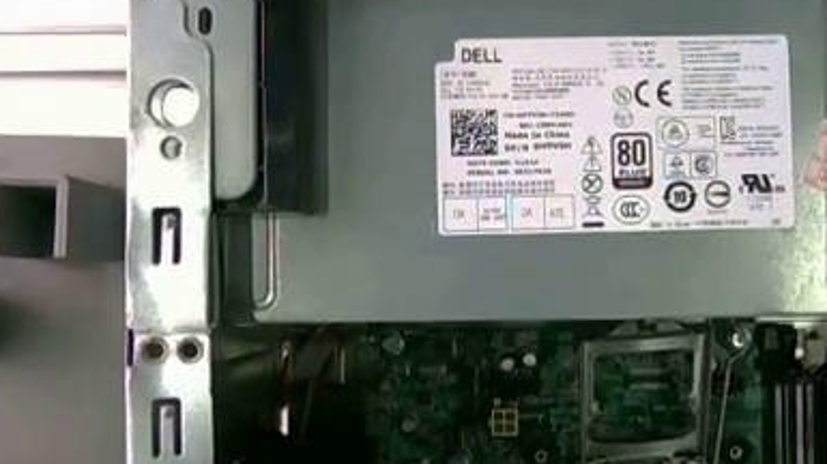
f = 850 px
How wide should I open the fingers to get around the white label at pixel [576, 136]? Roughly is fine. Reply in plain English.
The white label at pixel [576, 136] is approximately 4 cm in width.
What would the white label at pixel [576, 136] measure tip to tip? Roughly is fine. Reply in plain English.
Physically, the white label at pixel [576, 136] is about 8 cm in length.
